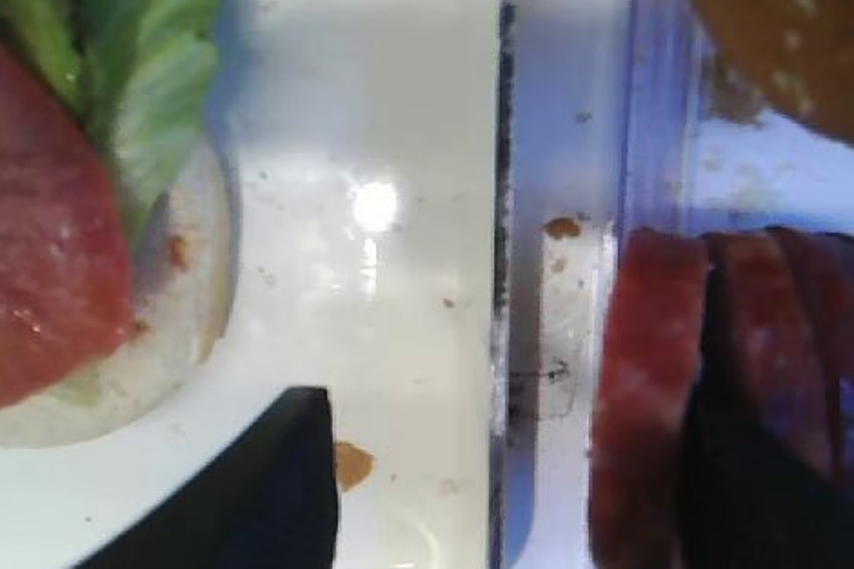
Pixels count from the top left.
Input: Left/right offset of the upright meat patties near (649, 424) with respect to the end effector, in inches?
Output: right: 0.7 in
